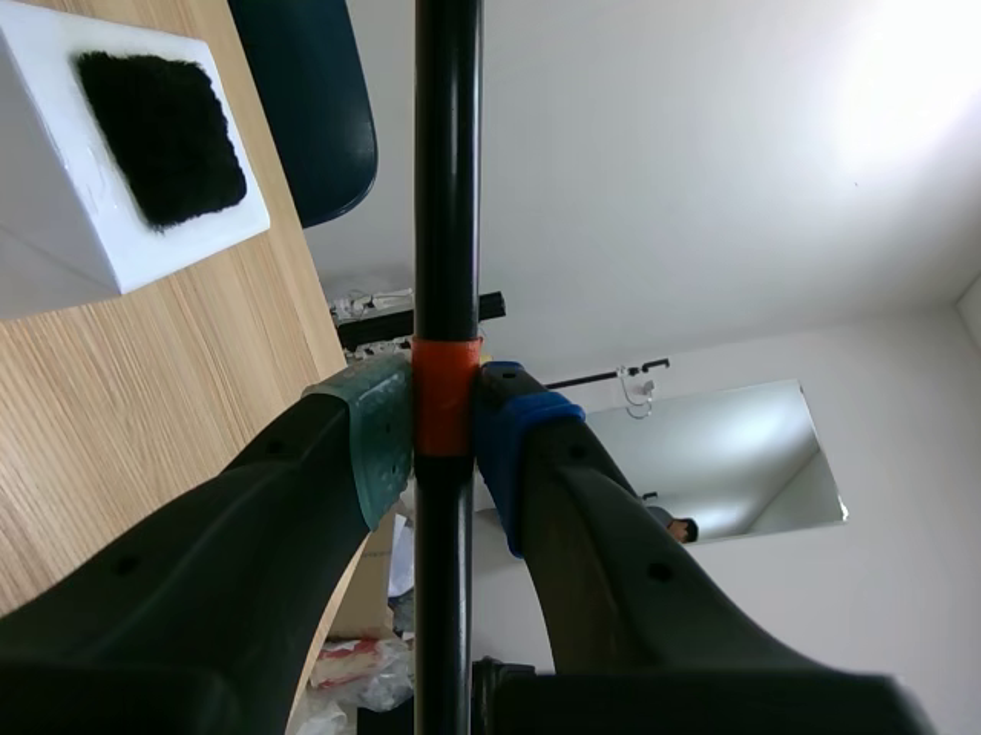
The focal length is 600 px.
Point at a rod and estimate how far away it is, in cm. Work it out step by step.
Pixel: (448, 184)
Opposite edges: (412, 367), (477, 367)
Size in pixels = 477 - 412 = 65 px
Real size ≈ 1.3 cm
Distance = focal length × real size / size in pixels = 600 × 1.3 / 65 = 12.0 cm
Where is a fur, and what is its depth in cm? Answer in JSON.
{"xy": [161, 132], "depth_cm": 26.4}
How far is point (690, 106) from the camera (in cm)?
157.3
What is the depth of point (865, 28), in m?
1.422
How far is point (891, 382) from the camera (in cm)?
250.1
